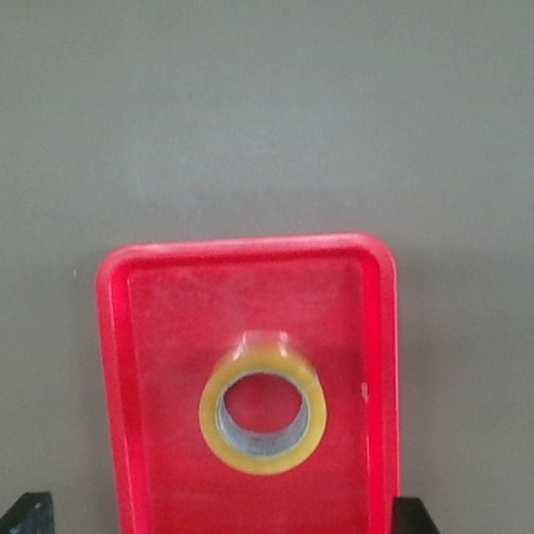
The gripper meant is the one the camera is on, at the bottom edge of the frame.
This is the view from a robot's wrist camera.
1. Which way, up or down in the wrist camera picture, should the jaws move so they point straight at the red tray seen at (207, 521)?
down
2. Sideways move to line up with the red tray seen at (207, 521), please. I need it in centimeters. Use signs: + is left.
4.4
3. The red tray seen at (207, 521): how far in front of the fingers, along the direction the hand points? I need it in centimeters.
39.1
